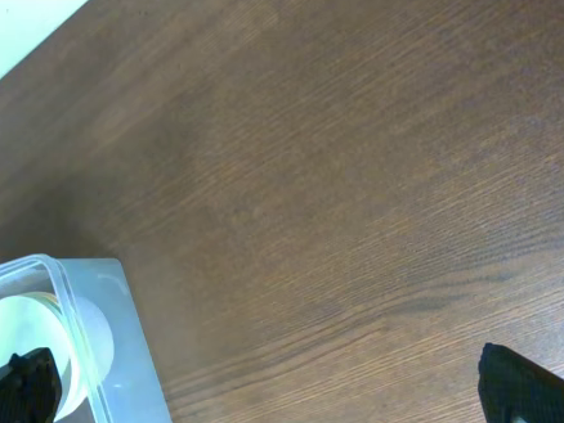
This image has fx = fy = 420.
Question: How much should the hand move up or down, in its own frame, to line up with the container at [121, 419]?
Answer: down 21.8 cm

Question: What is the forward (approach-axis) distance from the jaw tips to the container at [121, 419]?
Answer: ~16.6 cm

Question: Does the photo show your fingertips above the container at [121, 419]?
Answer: yes

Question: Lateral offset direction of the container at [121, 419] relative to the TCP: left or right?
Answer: left

